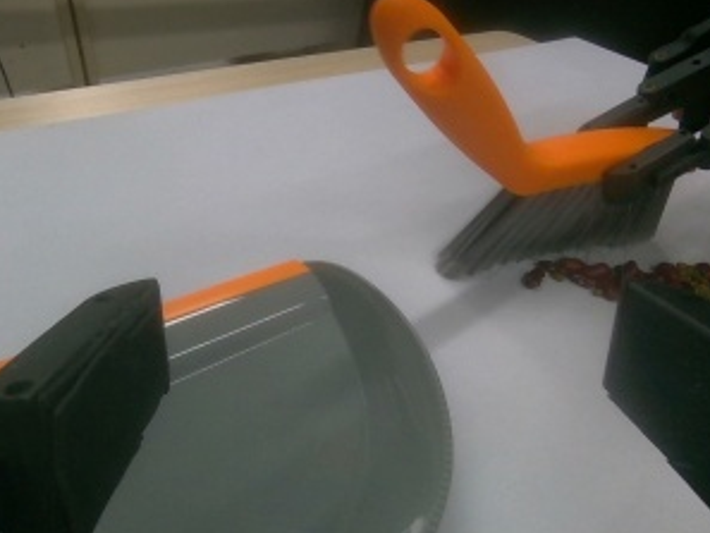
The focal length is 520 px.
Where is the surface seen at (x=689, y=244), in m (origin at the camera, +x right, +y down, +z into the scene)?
(0.203, -0.013, 0.322)

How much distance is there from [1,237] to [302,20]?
154.2cm

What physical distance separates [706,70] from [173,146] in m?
0.293

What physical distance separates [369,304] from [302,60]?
1.274 feet

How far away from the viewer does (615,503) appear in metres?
0.186

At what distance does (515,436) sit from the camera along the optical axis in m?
0.201

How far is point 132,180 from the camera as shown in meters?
0.295

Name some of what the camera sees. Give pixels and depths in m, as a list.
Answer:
- grey dustpan [307, 378]: 0.206 m
- brush [498, 127]: 0.200 m

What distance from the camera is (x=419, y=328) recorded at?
237mm

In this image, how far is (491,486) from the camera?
183 mm

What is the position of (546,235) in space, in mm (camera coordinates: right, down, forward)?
(100, -16, 276)

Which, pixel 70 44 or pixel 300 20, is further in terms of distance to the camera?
pixel 300 20

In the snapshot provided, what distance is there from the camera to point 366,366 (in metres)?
0.212

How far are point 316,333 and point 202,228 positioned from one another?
0.305ft

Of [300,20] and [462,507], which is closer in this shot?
[462,507]

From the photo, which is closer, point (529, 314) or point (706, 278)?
point (529, 314)

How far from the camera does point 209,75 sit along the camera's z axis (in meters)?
0.472

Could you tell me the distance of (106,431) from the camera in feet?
0.226
